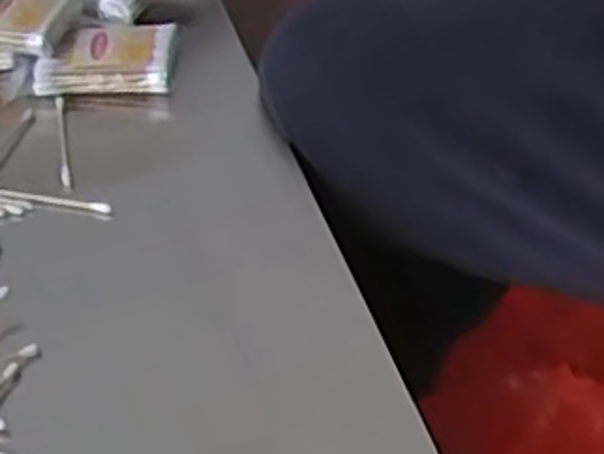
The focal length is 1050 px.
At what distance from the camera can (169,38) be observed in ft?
1.867

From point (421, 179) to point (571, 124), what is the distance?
7.4 cm

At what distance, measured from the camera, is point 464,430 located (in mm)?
574

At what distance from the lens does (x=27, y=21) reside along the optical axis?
0.556 m

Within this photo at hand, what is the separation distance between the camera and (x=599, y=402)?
0.611m

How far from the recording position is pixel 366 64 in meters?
0.489

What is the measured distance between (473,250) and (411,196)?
4.4cm

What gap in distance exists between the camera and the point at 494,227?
49.1cm

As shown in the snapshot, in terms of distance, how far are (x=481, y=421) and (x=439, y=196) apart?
150mm

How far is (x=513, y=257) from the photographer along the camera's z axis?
50.7 cm

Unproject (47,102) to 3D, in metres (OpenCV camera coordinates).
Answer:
(-0.136, -0.067, 0.555)

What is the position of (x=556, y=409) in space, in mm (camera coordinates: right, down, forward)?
(136, 98, 577)

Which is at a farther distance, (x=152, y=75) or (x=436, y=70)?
(x=152, y=75)

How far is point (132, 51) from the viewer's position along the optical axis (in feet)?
1.859

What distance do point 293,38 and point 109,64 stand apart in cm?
10.6

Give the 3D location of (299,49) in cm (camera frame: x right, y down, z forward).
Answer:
(-0.1, -8.5, 50.6)

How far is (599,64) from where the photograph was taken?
0.450 meters

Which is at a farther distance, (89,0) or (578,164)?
(89,0)

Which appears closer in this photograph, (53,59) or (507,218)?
(507,218)

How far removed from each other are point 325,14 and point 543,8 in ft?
0.329

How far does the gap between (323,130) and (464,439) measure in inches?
7.54
